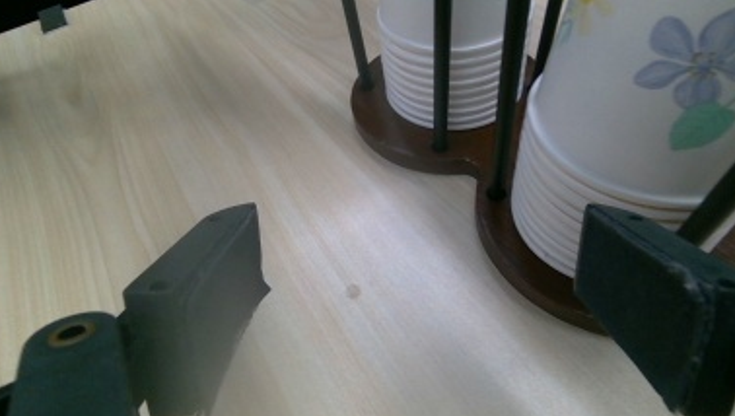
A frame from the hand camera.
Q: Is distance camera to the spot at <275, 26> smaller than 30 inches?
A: Yep.
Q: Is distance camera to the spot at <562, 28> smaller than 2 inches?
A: Nope.
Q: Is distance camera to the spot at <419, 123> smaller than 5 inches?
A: Nope.
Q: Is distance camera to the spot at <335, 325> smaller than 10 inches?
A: Yep.
